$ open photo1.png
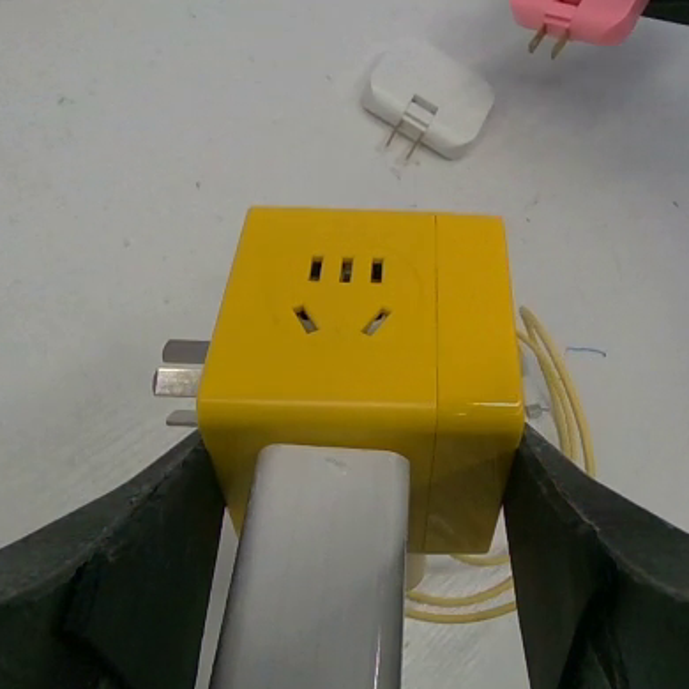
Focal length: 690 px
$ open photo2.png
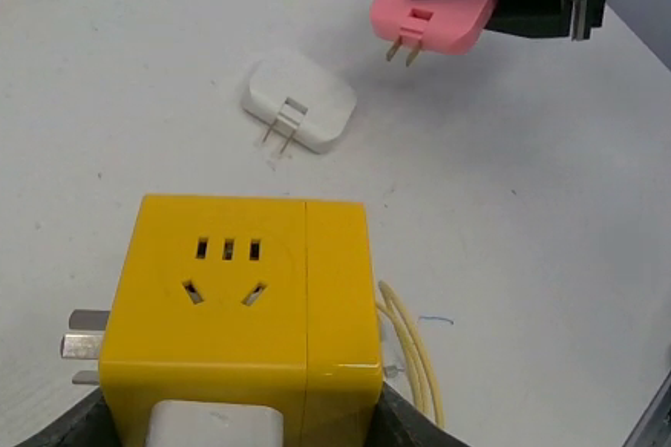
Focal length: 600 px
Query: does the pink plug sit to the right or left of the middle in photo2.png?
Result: Right.
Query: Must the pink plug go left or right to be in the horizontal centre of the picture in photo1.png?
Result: Left.
